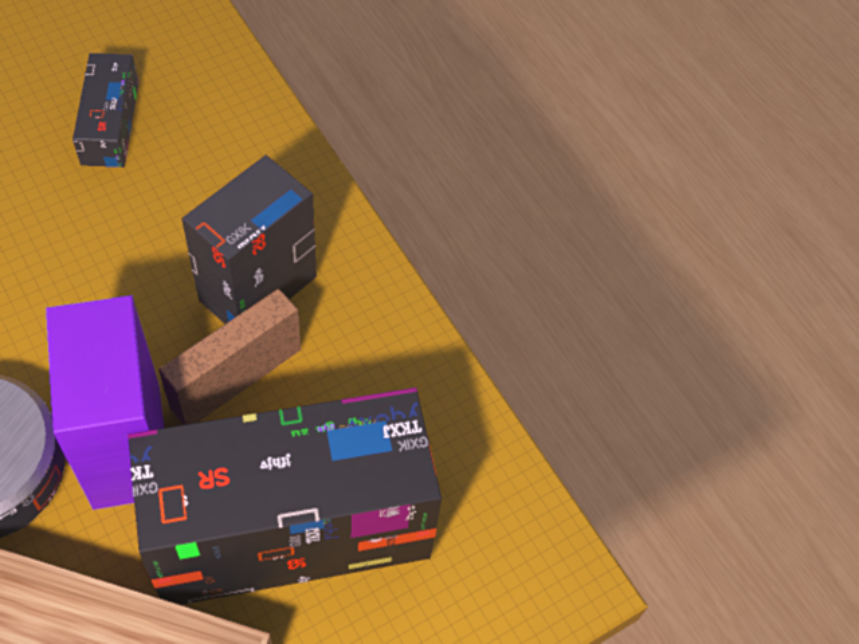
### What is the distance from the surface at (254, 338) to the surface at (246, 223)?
6.2 cm

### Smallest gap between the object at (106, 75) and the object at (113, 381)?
15.5 cm

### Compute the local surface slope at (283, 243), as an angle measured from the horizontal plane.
90°

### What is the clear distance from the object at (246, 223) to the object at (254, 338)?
1.0 cm

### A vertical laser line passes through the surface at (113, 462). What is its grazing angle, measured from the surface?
0°

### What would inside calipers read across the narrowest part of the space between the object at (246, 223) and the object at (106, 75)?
10.5 cm

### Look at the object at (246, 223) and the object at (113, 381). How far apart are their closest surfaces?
5.2 cm

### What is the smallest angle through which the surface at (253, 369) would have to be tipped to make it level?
90°

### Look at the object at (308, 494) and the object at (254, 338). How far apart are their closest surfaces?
3.8 cm

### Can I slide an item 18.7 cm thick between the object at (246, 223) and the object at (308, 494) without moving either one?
no

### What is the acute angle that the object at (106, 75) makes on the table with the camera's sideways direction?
90°

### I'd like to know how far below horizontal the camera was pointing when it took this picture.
60°

